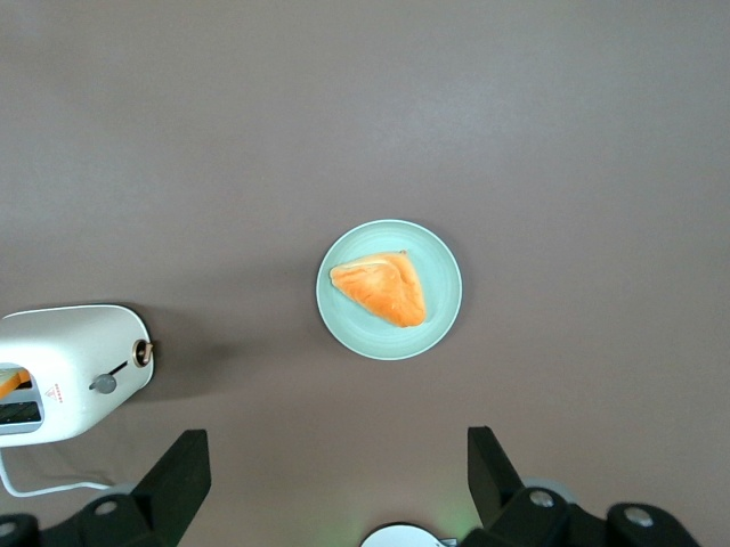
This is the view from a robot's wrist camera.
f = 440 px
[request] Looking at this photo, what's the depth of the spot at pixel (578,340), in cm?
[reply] 64.0 centimeters
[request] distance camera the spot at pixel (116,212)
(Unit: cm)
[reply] 61.8 centimeters
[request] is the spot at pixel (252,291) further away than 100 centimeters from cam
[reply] no
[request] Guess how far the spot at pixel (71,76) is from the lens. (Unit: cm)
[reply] 58.3 centimeters
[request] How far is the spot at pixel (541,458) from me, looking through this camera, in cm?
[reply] 68.0 centimeters
